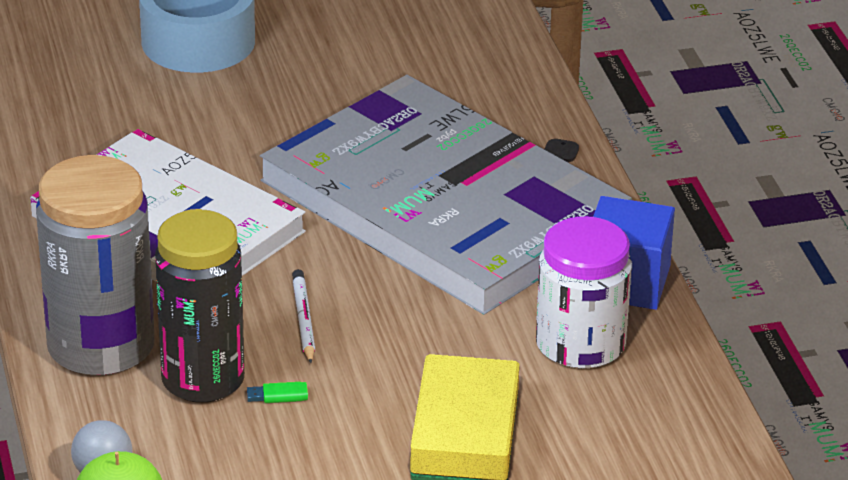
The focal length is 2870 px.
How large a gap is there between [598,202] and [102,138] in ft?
1.418

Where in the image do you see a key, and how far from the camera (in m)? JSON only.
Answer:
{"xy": [562, 149], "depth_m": 2.353}

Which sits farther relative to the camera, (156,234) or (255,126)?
(255,126)

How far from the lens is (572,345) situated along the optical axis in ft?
6.923

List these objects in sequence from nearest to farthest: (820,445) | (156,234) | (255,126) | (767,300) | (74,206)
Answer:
(74,206)
(156,234)
(255,126)
(820,445)
(767,300)

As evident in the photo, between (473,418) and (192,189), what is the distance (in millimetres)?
365

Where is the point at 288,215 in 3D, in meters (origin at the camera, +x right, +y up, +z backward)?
(-0.106, 0.019, -2.246)

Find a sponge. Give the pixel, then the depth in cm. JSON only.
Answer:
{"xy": [464, 419], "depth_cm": 203.0}

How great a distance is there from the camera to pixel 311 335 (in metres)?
2.144

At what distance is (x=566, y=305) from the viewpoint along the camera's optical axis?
82.32 inches

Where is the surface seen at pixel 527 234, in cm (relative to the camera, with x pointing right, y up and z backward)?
(8.0, 0.4, -222.1)

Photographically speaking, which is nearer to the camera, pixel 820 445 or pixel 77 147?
pixel 77 147

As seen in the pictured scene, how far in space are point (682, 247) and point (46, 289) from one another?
1726 mm

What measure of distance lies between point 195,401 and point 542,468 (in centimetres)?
25.8

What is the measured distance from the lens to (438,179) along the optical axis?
2279 mm

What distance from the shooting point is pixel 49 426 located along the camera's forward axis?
206.7 cm

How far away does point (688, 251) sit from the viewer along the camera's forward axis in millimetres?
3692

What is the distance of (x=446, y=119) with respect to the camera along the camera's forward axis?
7.701 ft

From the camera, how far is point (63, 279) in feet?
6.759
